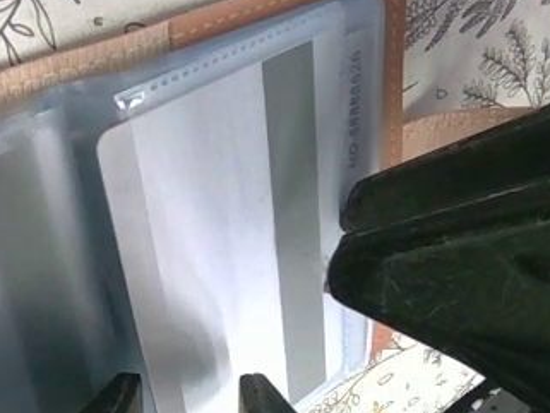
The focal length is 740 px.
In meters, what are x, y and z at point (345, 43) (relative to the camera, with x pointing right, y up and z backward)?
(0.014, 0.032, -0.155)

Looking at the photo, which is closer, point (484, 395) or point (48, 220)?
point (48, 220)

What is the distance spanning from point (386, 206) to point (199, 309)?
44mm

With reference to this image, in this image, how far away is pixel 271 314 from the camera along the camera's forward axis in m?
0.16

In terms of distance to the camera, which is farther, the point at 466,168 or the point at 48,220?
the point at 466,168

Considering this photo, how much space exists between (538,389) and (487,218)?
34 millimetres

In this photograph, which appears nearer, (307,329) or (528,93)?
(307,329)

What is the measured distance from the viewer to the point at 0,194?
116mm

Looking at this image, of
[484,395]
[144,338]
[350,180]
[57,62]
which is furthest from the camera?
[484,395]

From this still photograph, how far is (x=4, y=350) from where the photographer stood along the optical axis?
0.409ft

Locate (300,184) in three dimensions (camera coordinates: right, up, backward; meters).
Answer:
(0.005, 0.004, -0.158)

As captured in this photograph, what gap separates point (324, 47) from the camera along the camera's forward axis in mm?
151

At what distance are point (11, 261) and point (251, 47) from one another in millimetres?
57

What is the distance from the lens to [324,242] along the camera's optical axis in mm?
169

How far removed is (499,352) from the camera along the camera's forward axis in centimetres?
13.6

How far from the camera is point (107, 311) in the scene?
0.14m

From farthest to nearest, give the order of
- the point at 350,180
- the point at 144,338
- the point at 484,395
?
the point at 484,395 > the point at 350,180 > the point at 144,338

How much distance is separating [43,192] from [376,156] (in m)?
0.08

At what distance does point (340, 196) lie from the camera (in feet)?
0.55

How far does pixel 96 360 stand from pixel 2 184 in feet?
0.14

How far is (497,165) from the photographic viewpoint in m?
0.15

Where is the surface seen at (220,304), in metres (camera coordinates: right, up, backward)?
(-0.012, -0.021, -0.153)

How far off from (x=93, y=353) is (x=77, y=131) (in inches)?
1.77
